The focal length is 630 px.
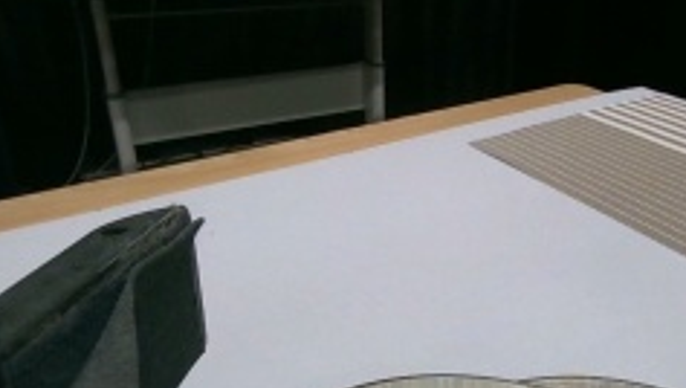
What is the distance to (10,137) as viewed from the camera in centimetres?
170.7

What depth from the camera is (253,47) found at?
1838 millimetres

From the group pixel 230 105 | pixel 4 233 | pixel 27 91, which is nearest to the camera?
pixel 4 233

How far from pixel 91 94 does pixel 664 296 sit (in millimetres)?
1646

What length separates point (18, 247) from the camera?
1.420 ft

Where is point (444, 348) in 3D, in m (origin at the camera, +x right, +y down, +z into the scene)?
(0.052, 0.080, 0.319)

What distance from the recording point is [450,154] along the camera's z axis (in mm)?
543

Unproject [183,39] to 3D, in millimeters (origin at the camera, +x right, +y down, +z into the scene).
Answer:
(-411, -410, 1757)

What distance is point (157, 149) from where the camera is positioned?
72.63 inches

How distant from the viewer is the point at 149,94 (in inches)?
69.19

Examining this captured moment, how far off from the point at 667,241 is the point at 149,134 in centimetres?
158.9

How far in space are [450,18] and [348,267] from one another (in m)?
1.930

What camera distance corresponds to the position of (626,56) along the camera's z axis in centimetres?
128.0

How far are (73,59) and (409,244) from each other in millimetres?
1519

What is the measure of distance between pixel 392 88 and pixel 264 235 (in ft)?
5.771

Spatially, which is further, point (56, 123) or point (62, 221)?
point (56, 123)

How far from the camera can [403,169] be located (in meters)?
0.522

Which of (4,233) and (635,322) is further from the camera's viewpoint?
(4,233)

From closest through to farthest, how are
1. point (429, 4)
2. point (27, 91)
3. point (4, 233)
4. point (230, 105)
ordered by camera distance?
point (4, 233), point (27, 91), point (230, 105), point (429, 4)

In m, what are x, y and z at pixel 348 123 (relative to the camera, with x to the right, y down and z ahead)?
(0.026, -0.226, 2.032)

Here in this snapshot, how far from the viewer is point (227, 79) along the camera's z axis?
183.6 centimetres

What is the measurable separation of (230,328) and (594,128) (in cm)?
41.1

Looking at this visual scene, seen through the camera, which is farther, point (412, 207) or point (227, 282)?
point (412, 207)
